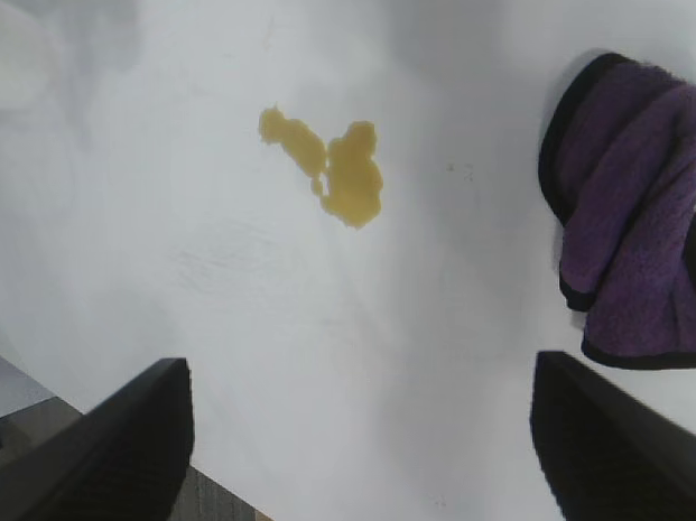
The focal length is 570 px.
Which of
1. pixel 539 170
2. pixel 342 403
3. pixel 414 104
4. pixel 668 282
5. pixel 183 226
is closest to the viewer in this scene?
pixel 668 282

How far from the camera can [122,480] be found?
0.090m

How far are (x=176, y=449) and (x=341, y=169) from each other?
23.0 centimetres

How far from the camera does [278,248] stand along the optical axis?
0.360 m

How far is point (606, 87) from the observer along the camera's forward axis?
0.210m

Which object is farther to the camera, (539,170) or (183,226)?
(183,226)

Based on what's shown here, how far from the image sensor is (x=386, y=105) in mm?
299

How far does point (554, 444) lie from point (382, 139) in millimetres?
218

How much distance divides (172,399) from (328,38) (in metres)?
0.255

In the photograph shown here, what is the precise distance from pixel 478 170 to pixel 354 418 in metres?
0.164

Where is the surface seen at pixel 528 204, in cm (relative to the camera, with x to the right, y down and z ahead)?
(8.2, -2.6, 26.1)

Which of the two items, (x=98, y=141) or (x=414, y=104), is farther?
(x=98, y=141)

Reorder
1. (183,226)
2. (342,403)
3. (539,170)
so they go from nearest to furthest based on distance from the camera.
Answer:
1. (539,170)
2. (342,403)
3. (183,226)

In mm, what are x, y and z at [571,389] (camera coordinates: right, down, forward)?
(39, 23, 102)

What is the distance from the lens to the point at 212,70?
37.1 centimetres

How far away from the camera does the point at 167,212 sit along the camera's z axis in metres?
0.419

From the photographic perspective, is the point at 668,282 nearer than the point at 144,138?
Yes

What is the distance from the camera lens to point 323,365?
0.352m

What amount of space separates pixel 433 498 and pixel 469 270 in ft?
0.427

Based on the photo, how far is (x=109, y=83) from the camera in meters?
0.437

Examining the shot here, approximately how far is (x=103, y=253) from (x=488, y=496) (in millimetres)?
347

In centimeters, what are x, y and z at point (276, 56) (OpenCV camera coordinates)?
(-4.2, -12.1, 33.9)

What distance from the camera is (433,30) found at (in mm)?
277
